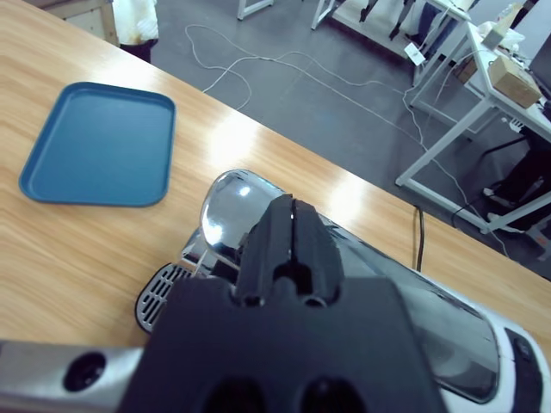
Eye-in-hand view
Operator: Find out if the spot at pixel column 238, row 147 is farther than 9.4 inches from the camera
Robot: yes
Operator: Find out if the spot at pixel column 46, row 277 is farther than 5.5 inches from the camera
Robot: yes
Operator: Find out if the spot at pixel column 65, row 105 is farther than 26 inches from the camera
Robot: no
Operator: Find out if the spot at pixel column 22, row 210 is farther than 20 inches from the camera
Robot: no
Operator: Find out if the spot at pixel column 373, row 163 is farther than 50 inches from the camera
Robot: yes
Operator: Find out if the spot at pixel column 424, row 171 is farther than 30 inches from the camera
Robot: yes
